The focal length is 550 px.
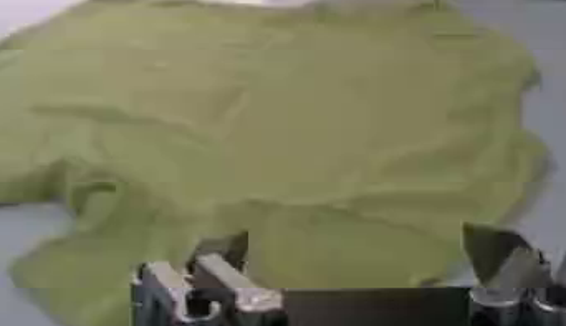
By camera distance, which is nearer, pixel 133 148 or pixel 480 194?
pixel 480 194

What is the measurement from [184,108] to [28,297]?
19.0 centimetres

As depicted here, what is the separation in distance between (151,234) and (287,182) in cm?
7.9

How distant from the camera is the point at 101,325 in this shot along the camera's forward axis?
0.240 m

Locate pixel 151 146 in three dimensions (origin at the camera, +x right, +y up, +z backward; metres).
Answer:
(-0.085, 0.011, -0.372)

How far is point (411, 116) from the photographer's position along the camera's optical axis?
38.2 cm

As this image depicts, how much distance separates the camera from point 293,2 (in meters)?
0.664

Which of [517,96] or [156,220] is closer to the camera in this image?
[156,220]

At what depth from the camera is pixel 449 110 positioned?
38.4cm

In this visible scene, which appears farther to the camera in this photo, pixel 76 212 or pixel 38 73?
pixel 38 73

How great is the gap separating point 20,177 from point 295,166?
6.38 inches

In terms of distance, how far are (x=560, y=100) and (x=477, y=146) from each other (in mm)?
109

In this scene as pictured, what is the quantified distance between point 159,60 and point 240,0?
0.691 ft

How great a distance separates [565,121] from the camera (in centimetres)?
36.3

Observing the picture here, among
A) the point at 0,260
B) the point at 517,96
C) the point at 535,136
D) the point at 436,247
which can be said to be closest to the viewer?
the point at 436,247

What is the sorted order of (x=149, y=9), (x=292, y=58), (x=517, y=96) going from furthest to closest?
(x=149, y=9)
(x=292, y=58)
(x=517, y=96)

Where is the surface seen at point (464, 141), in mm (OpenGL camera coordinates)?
(117, 14, -343)

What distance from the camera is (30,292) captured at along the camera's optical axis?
26.3 centimetres

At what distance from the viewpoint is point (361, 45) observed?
51.0cm

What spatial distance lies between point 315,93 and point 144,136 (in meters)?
0.131

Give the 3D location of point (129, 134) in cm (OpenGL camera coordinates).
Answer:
(-10.3, 2.0, -38.8)

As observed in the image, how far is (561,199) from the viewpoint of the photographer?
11.43 inches

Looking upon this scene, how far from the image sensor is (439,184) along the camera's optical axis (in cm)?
30.8
